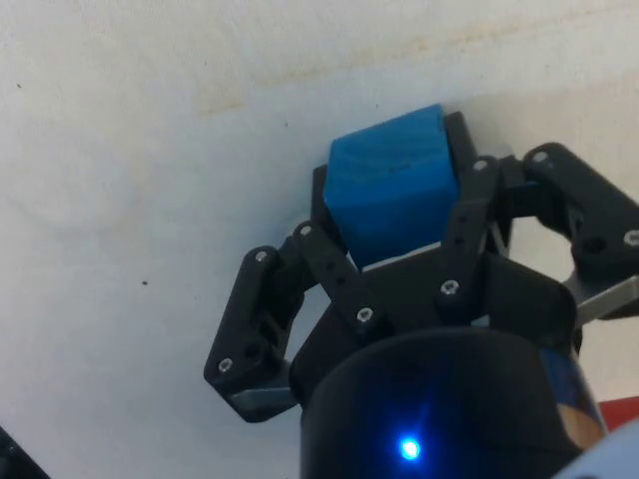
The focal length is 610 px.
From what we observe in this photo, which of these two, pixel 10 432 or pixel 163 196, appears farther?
pixel 10 432

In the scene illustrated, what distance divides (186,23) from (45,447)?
0.33m

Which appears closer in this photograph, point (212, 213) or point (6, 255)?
point (212, 213)

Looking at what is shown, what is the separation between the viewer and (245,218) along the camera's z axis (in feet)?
0.97

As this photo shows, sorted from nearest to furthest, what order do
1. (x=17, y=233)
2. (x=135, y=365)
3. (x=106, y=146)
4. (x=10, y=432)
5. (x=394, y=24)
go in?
(x=394, y=24) < (x=106, y=146) < (x=17, y=233) < (x=135, y=365) < (x=10, y=432)

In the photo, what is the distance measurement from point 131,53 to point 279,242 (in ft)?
0.36

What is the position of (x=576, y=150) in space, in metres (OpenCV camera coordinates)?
(0.108, -0.043, 0.260)

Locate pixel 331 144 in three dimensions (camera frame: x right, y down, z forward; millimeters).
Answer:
(4, -45, 258)

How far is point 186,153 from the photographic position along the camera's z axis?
0.915 feet

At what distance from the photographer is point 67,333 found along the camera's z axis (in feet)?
1.17

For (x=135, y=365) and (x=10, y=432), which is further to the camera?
(x=10, y=432)

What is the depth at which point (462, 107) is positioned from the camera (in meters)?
0.25

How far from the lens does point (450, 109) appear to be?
0.26 m

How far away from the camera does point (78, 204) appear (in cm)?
30.1

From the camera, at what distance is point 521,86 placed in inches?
9.69

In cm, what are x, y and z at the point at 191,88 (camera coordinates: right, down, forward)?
(-5.6, -6.9, 26.0)

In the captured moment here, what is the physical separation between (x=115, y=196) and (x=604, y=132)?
22.3cm

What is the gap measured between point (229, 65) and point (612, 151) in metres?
0.17

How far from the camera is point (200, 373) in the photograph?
1.207 ft

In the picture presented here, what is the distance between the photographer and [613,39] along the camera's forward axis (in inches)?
9.15

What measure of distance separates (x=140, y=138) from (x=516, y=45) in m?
0.17

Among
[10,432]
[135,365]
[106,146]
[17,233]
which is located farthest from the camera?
[10,432]

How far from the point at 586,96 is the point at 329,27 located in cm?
10.6
